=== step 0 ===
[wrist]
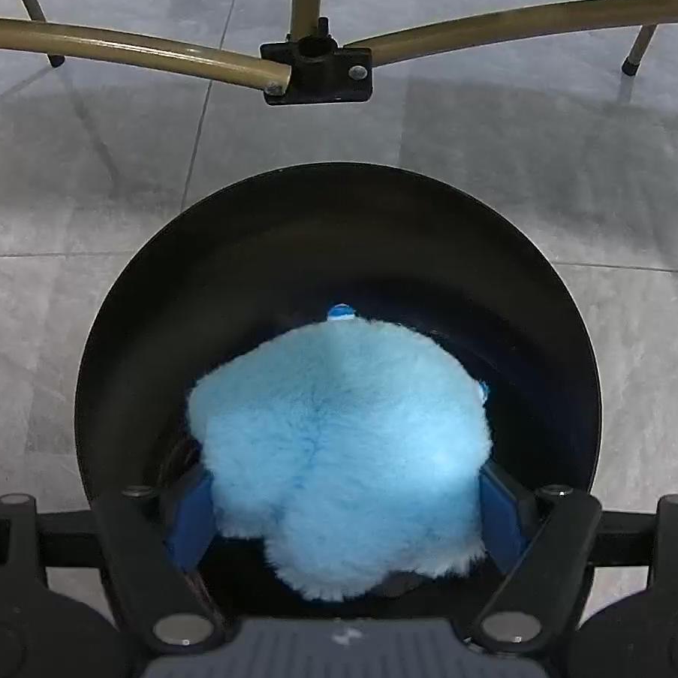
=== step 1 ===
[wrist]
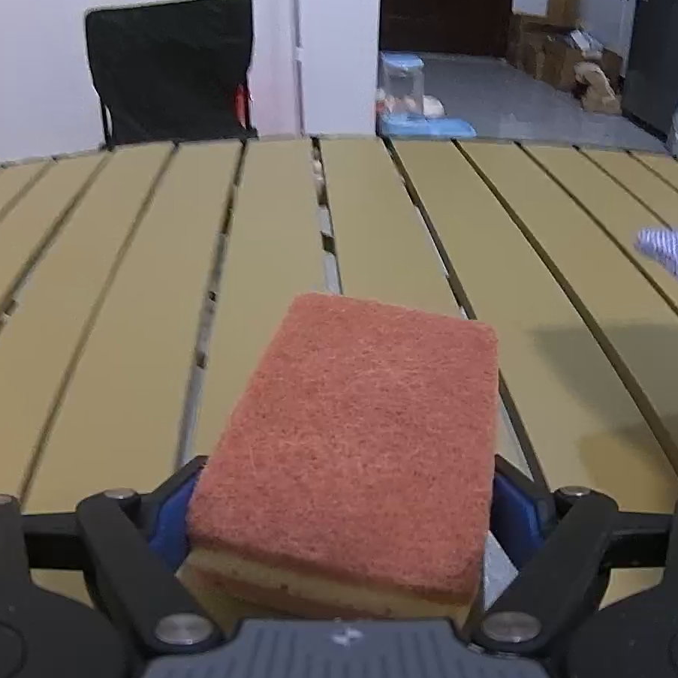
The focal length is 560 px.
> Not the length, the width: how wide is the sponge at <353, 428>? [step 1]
6.3 centimeters.
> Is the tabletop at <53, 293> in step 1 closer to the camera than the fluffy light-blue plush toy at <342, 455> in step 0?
No.
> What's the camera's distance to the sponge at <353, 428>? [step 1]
13.1 centimeters.
